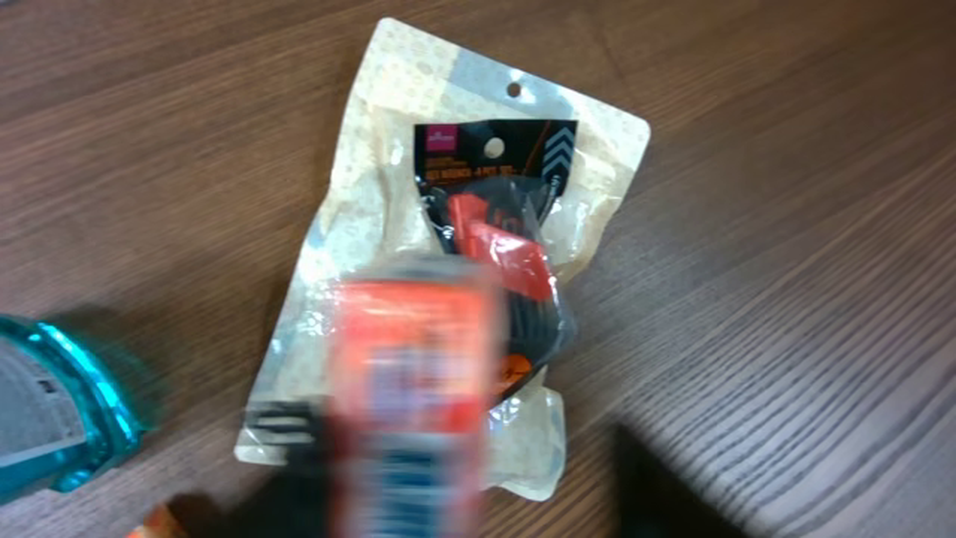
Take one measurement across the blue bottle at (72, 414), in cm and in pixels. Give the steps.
Real span ≈ 5.7 cm
Opposite edges: (72, 338), (72, 489)
Apparent span = 489 - 338 = 151 px
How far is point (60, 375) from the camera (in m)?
0.172
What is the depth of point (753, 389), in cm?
29.7
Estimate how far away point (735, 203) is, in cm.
31.9
